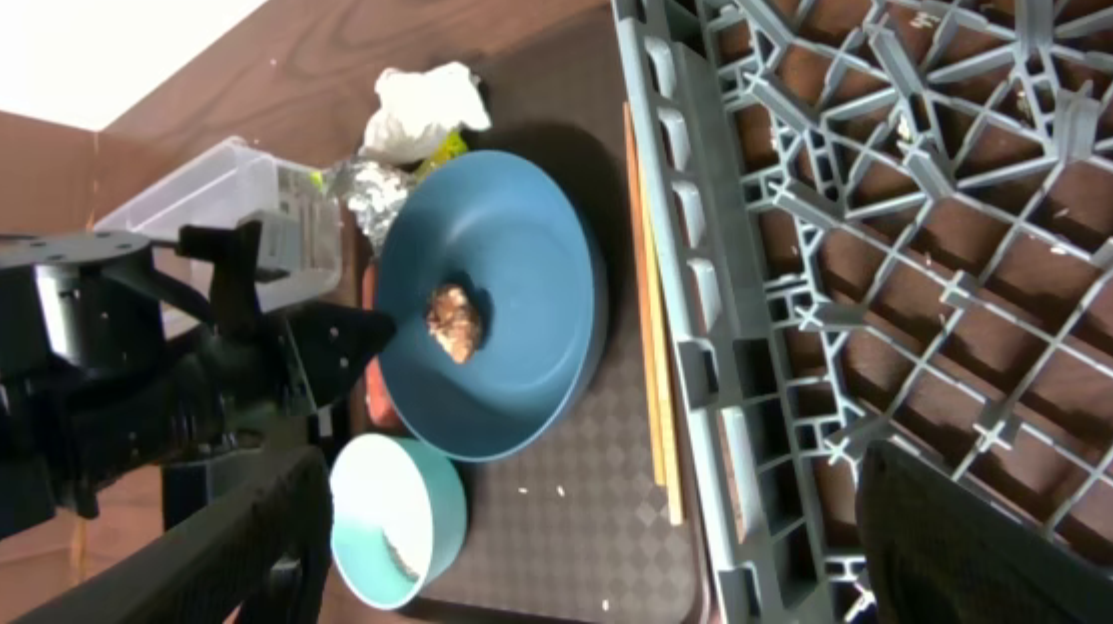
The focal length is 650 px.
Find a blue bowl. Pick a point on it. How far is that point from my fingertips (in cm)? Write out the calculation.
Where the fingertips would meet: pixel (598, 499), depth ≈ 9.5 cm
Blue bowl: pixel (489, 235), depth ≈ 48.3 cm
Ahead = object depth - fingertip depth = 48.3 - 9.5 = 38.8 cm
Right of the fingertips ≈ -8.2 cm
Down from the fingertips ≈ -5.4 cm
Straight-line distance = √(ahead² + right² + down²) = √(38.8² + (-8.2)² + (-5.4)²) = 40.0 cm
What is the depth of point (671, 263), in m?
0.291
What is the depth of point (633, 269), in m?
0.414
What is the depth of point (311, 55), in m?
0.656
